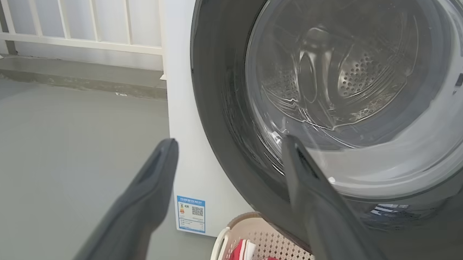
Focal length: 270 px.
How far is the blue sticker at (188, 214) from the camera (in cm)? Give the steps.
Real span ≈ 6.3 cm
Edge pixels: (177, 214), (204, 214)
Span in pixels = 204 − 177 = 27 px
Distance from the camera = focal length × real span / span in pixels = 270 × 6.3 / 27 = 63.0 cm
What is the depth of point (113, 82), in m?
1.314
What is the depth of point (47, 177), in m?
0.803
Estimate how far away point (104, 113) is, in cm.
114.8
